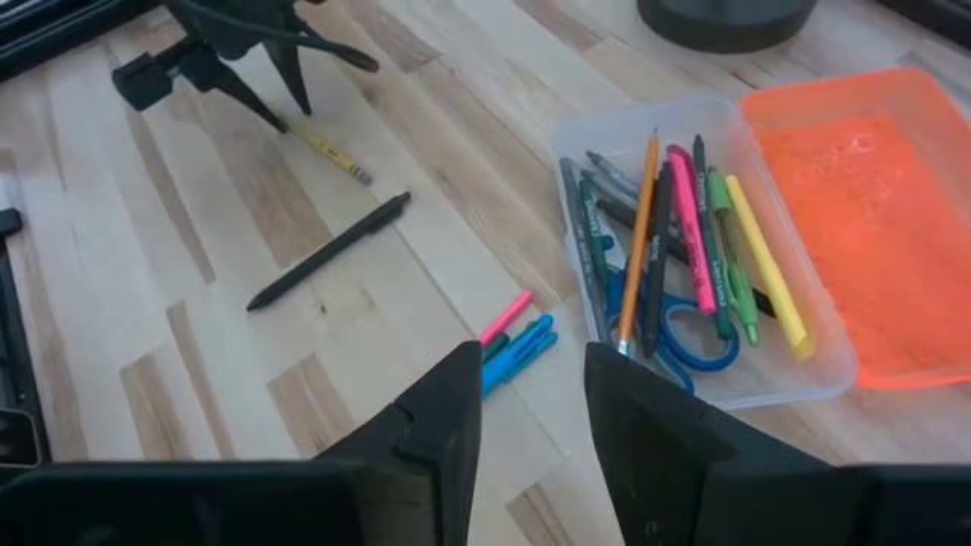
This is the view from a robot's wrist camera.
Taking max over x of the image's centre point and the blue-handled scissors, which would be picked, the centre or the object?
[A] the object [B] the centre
A
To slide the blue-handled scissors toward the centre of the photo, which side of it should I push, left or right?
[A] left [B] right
B
